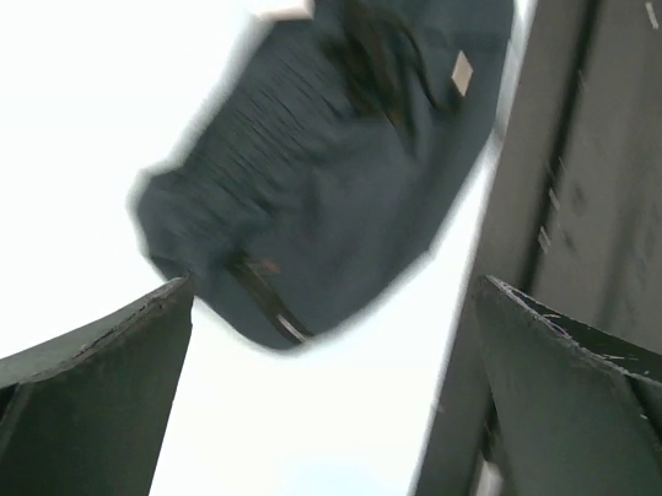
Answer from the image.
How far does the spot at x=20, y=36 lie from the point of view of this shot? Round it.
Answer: It's 0.40 meters away.
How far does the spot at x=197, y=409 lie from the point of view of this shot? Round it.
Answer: It's 0.35 meters away.
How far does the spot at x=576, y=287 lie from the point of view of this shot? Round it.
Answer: It's 0.30 meters away.
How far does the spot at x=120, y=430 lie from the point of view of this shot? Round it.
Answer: It's 0.10 meters away.
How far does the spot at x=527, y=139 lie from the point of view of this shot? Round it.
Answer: It's 0.32 meters away.
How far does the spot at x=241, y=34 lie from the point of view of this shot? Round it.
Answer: It's 0.36 meters away.
